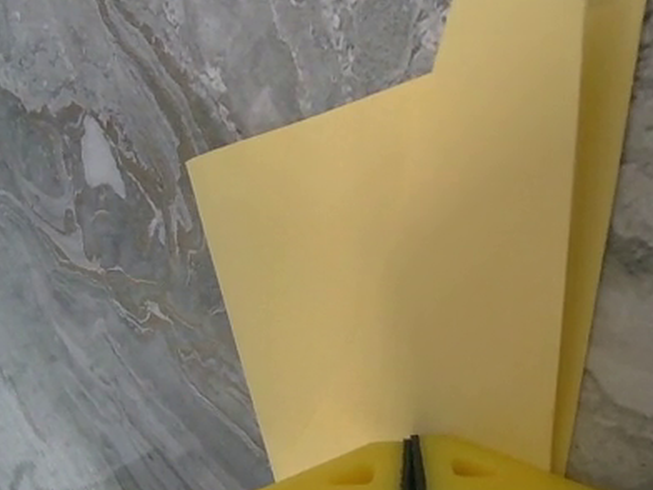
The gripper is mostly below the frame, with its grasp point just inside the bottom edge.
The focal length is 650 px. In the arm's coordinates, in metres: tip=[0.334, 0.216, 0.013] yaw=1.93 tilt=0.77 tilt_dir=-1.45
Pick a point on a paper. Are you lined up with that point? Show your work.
Paper: at (390, 230)
Where the gripper would land, going straight down: (427, 461)
Offset right in the image ~ -0.003 m
Offset up in the image ~ 0.035 m
Image right, in the arm's axes = (cos(yaw), sin(yaw)) = (cos(1.93), sin(1.93)) = (-0.352, 0.936)
Image up, in the arm's axes = (-sin(yaw), cos(yaw)) = (-0.936, -0.352)
Move = offset right * image right + offset up * image up = -0.003 * (-0.352, 0.936) + 0.035 * (-0.936, -0.352) = (-0.032, -0.015) m
New position = tip + move = (0.334, 0.216) + (-0.032, -0.015) = (0.302, 0.201) m
Distance to move = sqrt((-0.032)**2 + (-0.015)**2) = 0.035 m
Lined up (within 0.02 m)? 0.035 >= 0.02, so no
